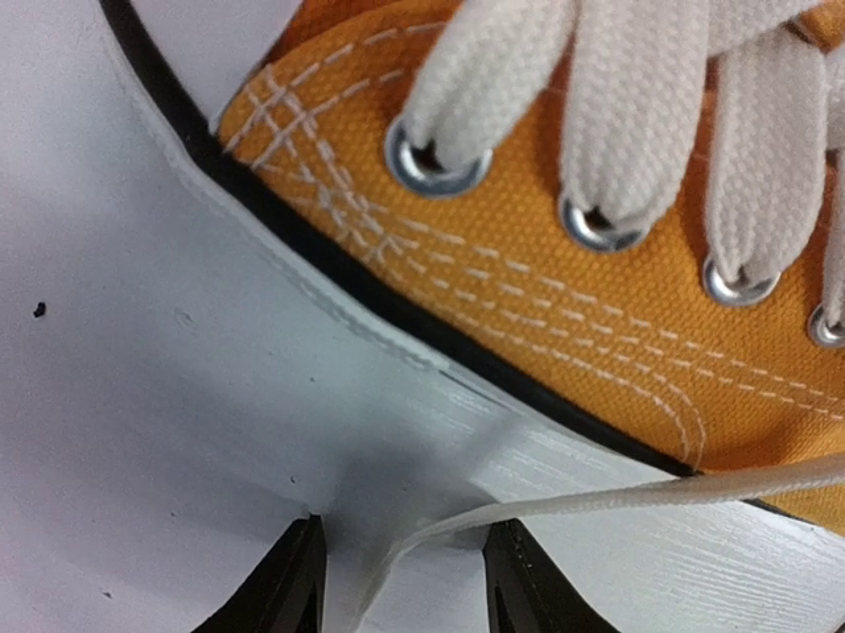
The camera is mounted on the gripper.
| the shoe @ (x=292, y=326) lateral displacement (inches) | left: 0.9 |
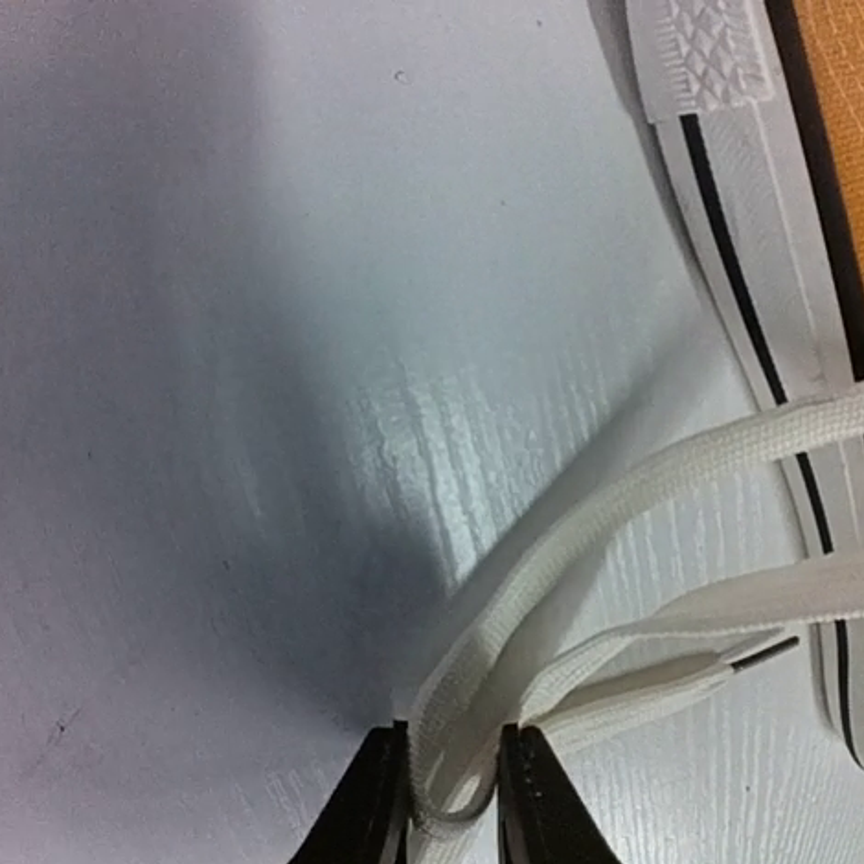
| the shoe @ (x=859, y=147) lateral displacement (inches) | right: 2.1 |
